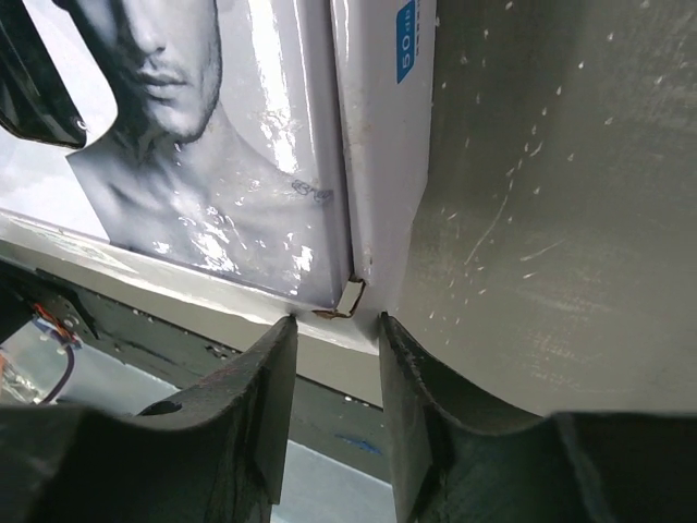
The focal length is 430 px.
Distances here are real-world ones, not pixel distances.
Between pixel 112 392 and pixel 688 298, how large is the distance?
2.129 feet

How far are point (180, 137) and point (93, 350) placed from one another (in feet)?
1.588

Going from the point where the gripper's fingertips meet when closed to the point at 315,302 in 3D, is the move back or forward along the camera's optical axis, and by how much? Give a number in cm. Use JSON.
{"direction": "back", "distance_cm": 2.5}

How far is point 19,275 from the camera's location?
0.422m

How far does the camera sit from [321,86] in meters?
0.084

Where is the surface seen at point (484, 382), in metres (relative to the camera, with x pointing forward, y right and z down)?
(0.234, 0.075, 0.065)

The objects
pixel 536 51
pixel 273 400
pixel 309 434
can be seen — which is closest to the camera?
pixel 273 400

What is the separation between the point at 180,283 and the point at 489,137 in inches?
4.72

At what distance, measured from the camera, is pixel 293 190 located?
102 mm

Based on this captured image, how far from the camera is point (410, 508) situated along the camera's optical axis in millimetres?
86

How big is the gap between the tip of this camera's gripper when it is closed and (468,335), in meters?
0.092

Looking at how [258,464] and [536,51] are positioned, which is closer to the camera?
[258,464]

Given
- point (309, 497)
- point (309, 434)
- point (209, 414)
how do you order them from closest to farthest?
point (209, 414)
point (309, 434)
point (309, 497)

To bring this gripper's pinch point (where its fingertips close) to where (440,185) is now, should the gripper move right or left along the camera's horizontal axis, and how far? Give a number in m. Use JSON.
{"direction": "right", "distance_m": 0.039}

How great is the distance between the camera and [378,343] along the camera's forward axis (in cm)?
14.6

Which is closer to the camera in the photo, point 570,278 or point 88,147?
point 88,147

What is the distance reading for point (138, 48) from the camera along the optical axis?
0.308 feet

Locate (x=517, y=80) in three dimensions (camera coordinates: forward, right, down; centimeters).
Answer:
(12.8, 5.1, -5.6)

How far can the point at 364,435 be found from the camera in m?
0.337

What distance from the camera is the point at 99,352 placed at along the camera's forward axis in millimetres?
488

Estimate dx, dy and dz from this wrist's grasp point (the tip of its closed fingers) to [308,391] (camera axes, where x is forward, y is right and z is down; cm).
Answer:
(18.0, -2.7, 7.7)

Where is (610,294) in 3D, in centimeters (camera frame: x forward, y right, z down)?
(16.4, 10.2, 1.1)

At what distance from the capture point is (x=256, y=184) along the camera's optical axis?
0.348ft

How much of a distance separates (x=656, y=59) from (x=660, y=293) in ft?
0.279

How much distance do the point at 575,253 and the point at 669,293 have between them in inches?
1.39

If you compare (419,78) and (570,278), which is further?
(570,278)
